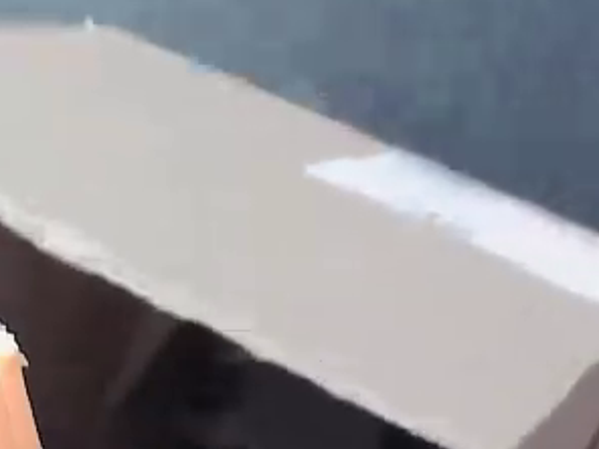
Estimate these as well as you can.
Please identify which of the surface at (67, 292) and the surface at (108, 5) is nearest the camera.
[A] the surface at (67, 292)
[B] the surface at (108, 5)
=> A
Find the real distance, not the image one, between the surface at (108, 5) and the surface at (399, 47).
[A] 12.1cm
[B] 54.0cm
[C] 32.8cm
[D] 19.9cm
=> A
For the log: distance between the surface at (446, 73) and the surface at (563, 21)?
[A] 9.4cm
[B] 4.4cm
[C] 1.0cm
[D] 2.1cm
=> B
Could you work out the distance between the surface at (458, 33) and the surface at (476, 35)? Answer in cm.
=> 0.6cm.
